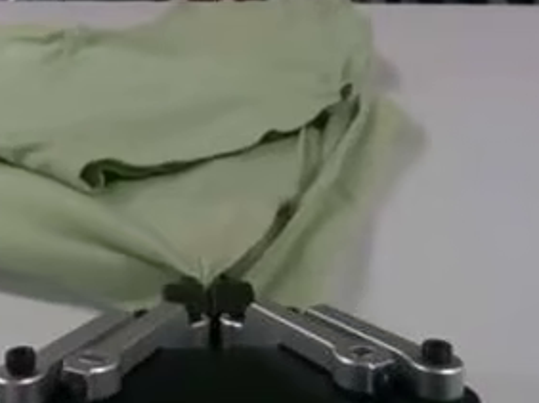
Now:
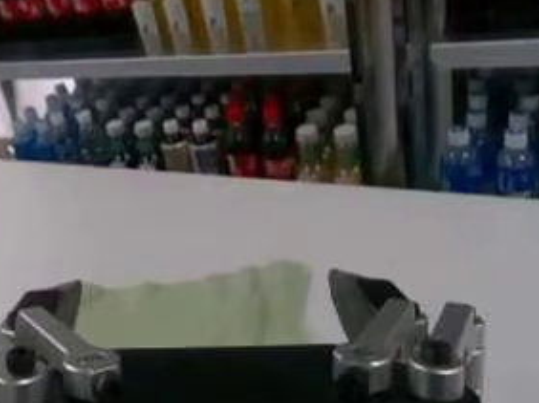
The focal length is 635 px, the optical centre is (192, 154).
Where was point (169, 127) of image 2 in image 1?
hidden
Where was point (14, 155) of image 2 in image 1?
out of view
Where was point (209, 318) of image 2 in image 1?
[188, 78]
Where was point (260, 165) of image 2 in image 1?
hidden
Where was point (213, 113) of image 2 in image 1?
hidden
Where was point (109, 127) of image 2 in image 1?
hidden
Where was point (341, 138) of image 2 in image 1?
hidden
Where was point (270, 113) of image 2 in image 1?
hidden
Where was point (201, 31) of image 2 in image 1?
out of view
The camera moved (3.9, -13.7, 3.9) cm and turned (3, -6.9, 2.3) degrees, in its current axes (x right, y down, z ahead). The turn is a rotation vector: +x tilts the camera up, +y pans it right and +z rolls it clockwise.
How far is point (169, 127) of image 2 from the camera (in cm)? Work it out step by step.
Match in image 1: hidden, so can't triangulate
Depth ≈ 126.1 cm
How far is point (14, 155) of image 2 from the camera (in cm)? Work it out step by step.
Match in image 1: out of view, so can't triangulate
Depth ≈ 149.8 cm
